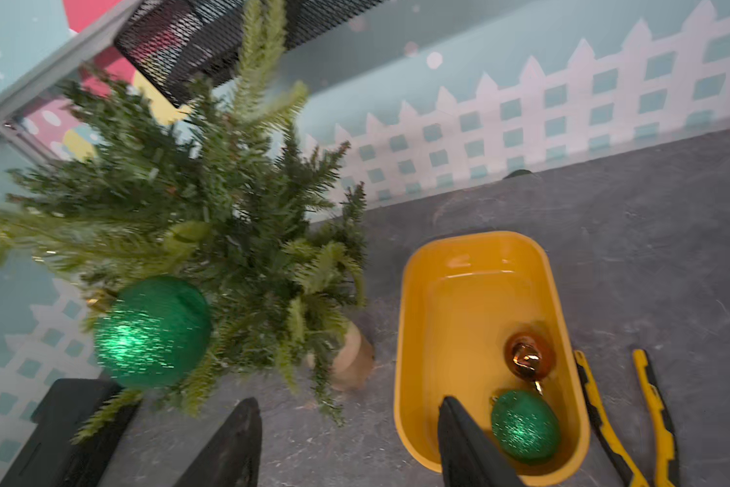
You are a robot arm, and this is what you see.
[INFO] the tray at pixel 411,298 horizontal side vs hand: right
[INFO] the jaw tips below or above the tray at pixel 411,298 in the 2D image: below
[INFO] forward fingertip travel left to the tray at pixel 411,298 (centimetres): 28
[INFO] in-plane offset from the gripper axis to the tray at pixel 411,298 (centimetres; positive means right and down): (7, 16)
